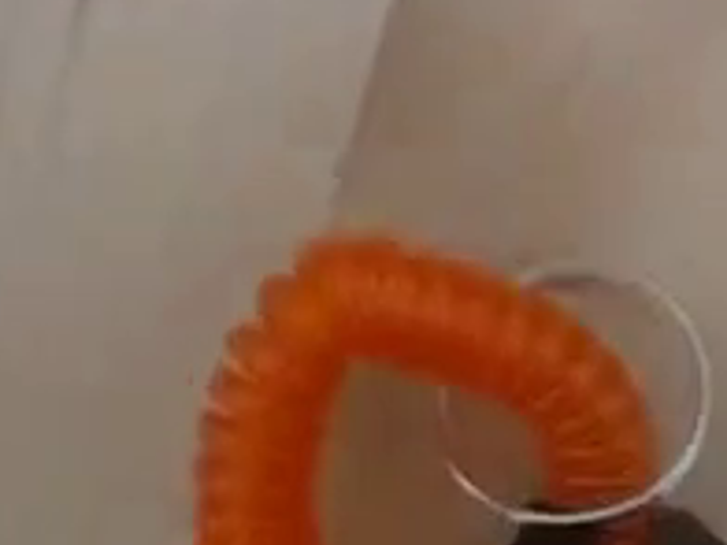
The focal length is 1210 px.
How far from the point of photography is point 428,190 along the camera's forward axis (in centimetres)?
11.2

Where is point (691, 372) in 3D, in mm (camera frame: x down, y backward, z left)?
(10, -113, -32)

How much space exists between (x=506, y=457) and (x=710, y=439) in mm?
20

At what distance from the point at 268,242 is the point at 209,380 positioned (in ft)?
0.04

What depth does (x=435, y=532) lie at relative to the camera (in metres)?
0.11

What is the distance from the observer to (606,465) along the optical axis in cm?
10.4

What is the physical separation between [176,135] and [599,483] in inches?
1.94

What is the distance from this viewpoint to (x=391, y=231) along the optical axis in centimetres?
11.3

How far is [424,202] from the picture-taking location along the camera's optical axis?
113 millimetres

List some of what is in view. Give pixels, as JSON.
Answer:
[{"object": "orange coiled band", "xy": [265, 528]}, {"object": "small clear ring", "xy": [576, 398]}]

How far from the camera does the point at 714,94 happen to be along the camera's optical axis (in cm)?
11.2

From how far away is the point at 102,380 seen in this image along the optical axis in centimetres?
11.3

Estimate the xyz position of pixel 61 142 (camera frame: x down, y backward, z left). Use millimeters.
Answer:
(-11, -113, 27)

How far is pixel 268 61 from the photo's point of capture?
112mm

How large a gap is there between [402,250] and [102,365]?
0.03 metres
